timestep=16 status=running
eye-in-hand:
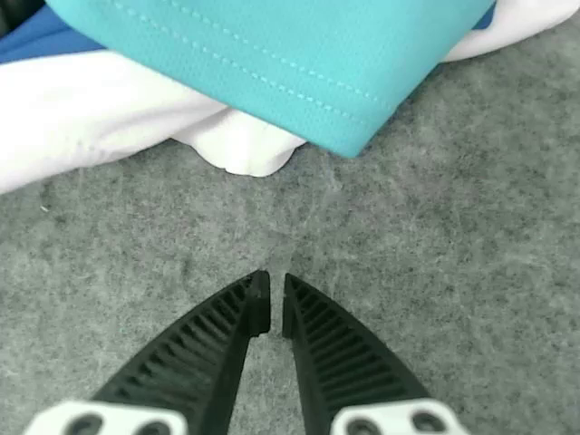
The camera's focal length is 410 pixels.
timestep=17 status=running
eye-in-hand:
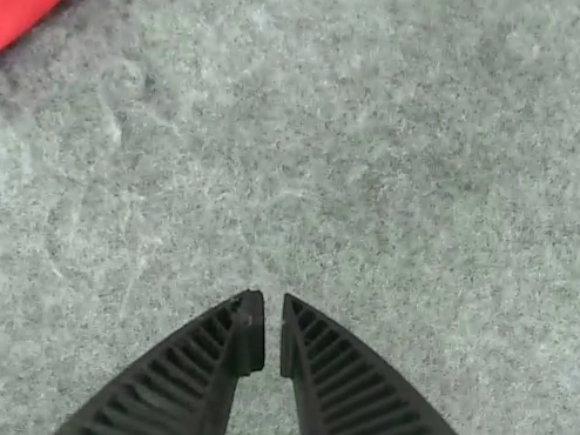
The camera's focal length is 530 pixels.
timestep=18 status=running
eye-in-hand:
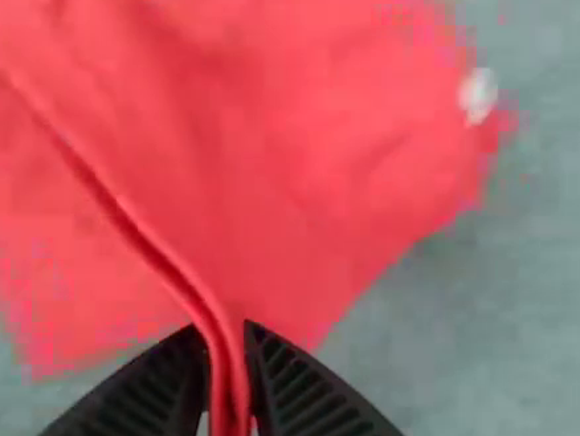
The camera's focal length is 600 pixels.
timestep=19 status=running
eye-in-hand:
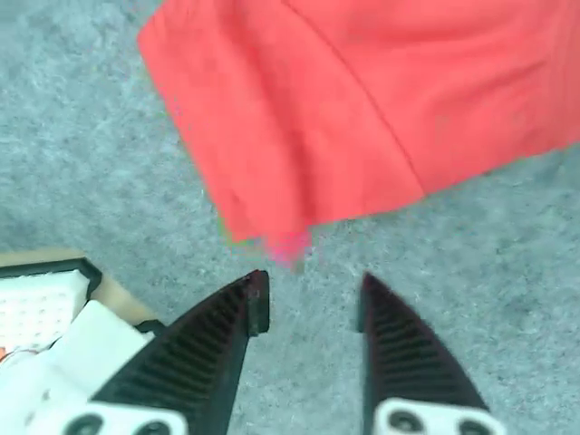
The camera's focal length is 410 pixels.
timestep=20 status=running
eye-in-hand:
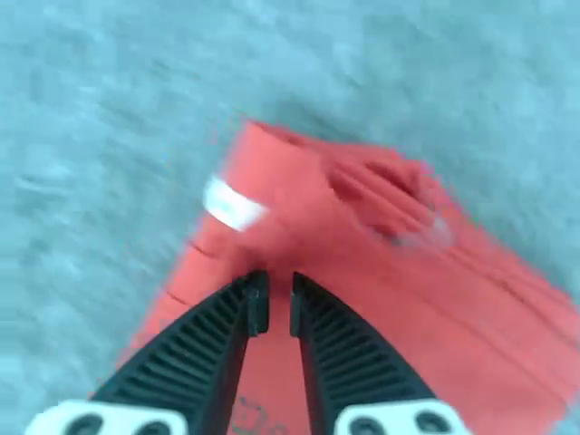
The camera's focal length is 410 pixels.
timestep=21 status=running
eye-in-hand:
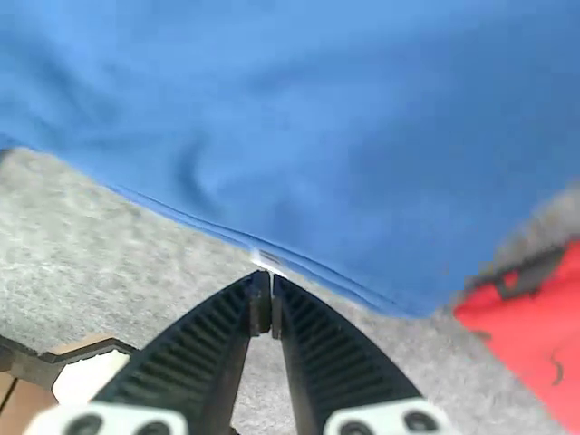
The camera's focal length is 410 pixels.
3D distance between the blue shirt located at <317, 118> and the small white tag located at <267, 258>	74mm
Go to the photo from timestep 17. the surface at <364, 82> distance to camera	201mm
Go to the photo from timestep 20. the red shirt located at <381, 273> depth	141mm
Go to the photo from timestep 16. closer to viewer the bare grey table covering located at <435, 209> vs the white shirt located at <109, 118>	the white shirt
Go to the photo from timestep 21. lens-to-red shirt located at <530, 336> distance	175mm
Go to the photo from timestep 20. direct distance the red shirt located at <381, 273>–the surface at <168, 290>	72mm
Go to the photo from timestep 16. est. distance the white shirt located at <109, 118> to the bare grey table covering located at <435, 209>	103mm
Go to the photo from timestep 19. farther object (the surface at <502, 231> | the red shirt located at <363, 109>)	the surface at <502, 231>
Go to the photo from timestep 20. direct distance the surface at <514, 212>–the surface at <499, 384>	65mm
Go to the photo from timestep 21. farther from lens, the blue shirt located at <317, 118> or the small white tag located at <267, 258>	the small white tag
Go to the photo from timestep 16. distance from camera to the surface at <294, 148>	135mm
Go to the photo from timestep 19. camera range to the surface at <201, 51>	169mm
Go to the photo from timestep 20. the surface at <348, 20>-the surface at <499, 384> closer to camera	the surface at <348, 20>
